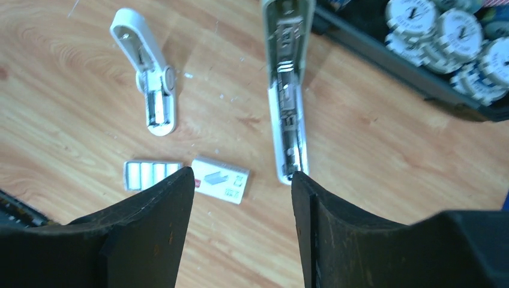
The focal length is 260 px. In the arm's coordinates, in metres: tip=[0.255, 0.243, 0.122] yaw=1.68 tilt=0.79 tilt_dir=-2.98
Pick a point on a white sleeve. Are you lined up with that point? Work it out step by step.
White sleeve: pixel (220, 179)
Spot straight below the gripper: (252, 150)
Error right in the picture ~ -0.030 m
Error up in the picture ~ -0.026 m
Picture right, in the arm's axes = (cos(yaw), sin(yaw)) = (cos(1.68), sin(1.68)) = (-0.109, 0.994)
Picture up, in the arm's axes = (-sin(yaw), cos(yaw)) = (-0.994, -0.109)
Move = error right * picture right + error up * picture up = -0.030 * (-0.109, 0.994) + (-0.026) * (-0.994, -0.109) = (0.029, -0.027) m
Target = tip + move = (0.255, 0.243) + (0.029, -0.027) = (0.284, 0.216) m
Distance to move = sqrt(0.029**2 + (-0.027)**2) = 0.040 m
Lined up (within 0.02 m)? 0.040 >= 0.02, so no
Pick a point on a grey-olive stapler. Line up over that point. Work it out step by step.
Grey-olive stapler: pixel (289, 102)
Spot straight below the gripper: (252, 150)
Error right in the picture ~ 0.032 m
Error up in the picture ~ 0.045 m
Picture right, in the arm's axes = (cos(yaw), sin(yaw)) = (cos(1.68), sin(1.68)) = (-0.109, 0.994)
Picture up, in the arm's axes = (-sin(yaw), cos(yaw)) = (-0.994, -0.109)
Move = error right * picture right + error up * picture up = 0.032 * (-0.109, 0.994) + 0.045 * (-0.994, -0.109) = (-0.048, 0.027) m
Target = tip + move = (0.255, 0.243) + (-0.048, 0.027) = (0.207, 0.270) m
Distance to move = sqrt((-0.048)**2 + 0.027**2) = 0.055 m
Lined up before moving (within 0.02 m)? 0.055 >= 0.02, so no
